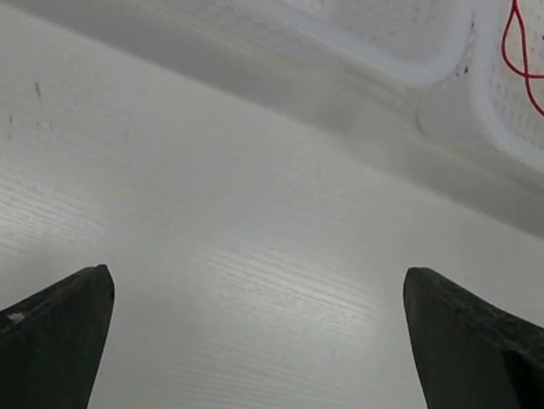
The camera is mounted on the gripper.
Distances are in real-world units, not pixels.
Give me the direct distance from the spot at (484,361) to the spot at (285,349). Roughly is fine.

Roughly 26cm.

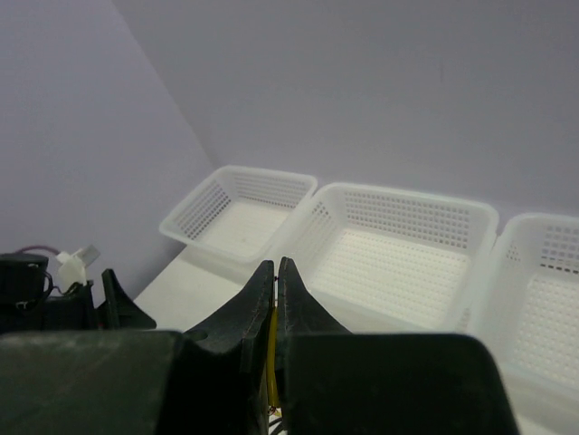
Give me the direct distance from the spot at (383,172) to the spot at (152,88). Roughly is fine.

Roughly 58cm.

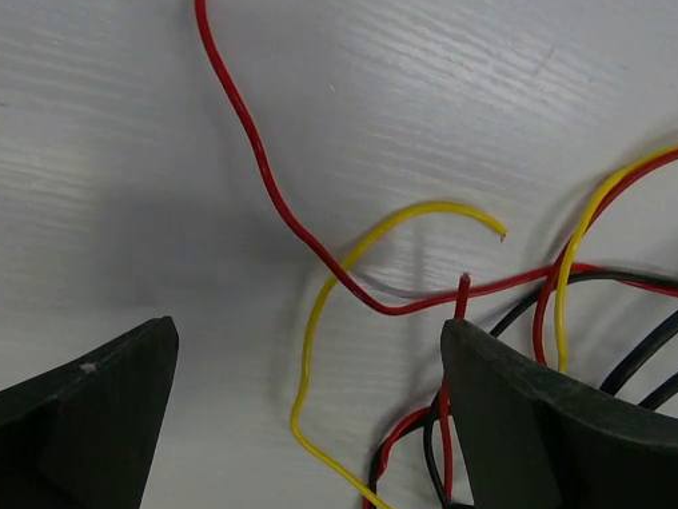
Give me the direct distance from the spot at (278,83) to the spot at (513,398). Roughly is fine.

Roughly 10cm.

